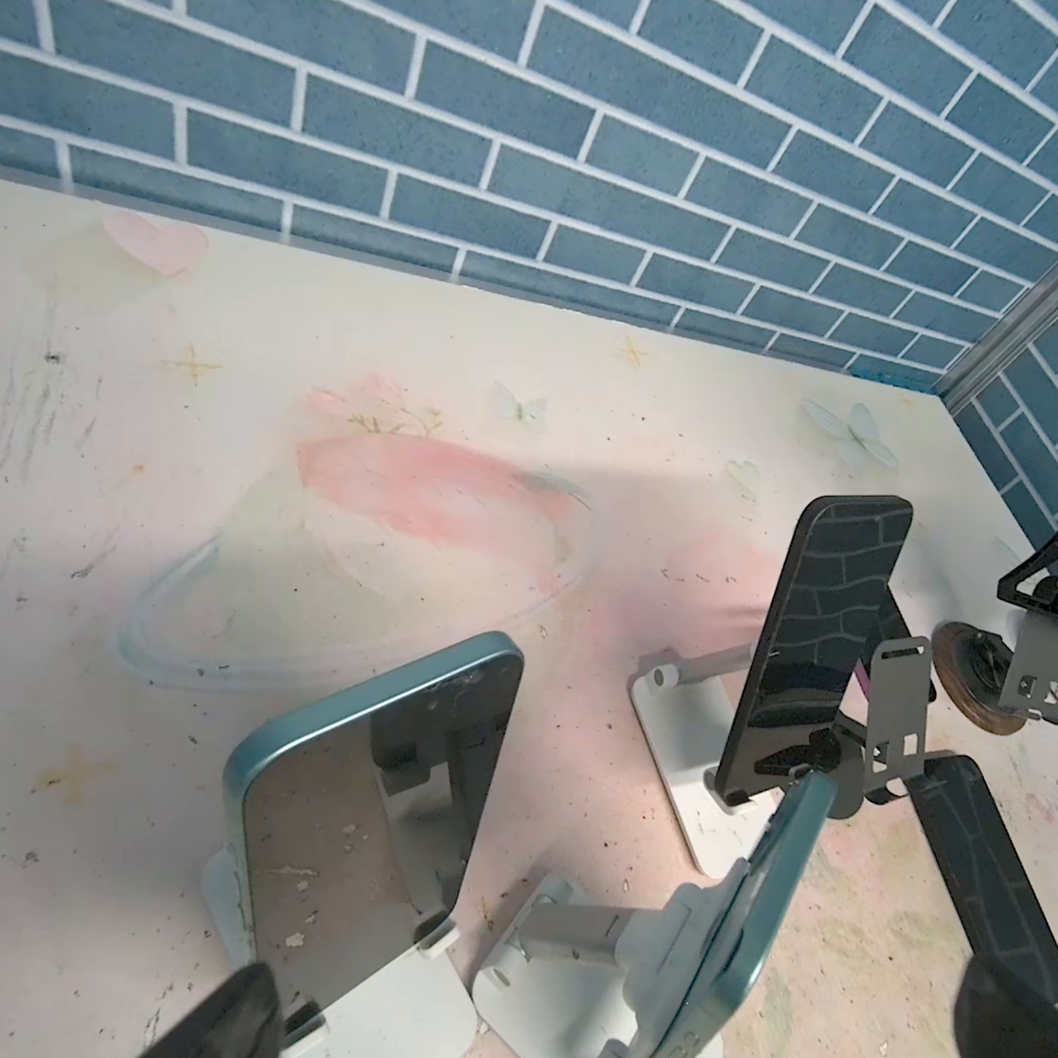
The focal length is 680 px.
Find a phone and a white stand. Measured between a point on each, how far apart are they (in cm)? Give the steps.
Phone: pixel (833, 602), depth ~ 30.9 cm
White stand: pixel (398, 1031), depth ~ 26.3 cm
Offset across the image ~ 23.7 cm
Depth offset = 30.9 - 26.3 = 4.6 cm
Straight-line distance = sqrt(offset across the image**2 + depth offset**2) = sqrt(23.7**2 + 4.6**2) = 24.1 cm
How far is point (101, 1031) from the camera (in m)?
0.23
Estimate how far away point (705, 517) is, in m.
0.52
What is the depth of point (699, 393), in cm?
60.0
